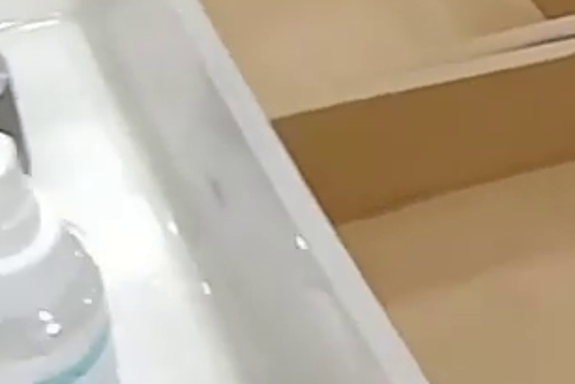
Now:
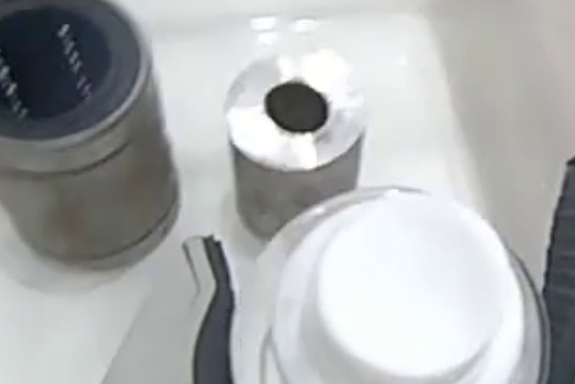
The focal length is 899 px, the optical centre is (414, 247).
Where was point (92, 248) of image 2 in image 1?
out of view
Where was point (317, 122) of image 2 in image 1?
out of view
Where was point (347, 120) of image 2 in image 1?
out of view
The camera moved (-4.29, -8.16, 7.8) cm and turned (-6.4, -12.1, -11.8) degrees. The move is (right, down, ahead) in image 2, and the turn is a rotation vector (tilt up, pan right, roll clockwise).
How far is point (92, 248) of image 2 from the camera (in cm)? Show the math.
Match in image 1: out of view, so can't triangulate
Depth: about 25.6 cm
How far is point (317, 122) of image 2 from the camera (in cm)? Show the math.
Match in image 1: out of view, so can't triangulate
Depth: about 25.1 cm
